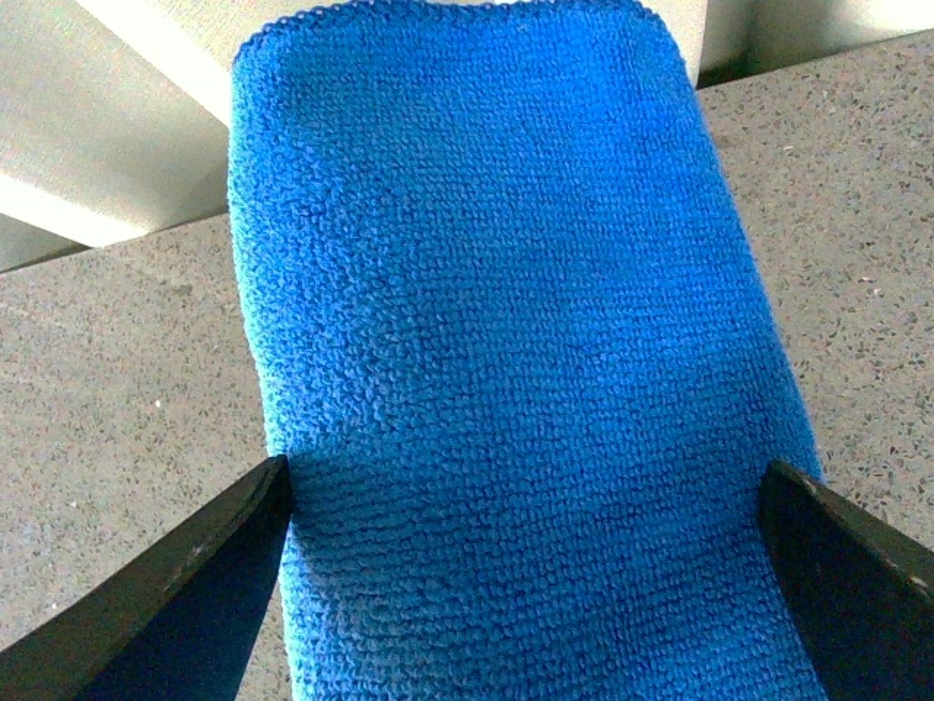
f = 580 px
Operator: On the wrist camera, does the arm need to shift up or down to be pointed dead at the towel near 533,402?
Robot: up
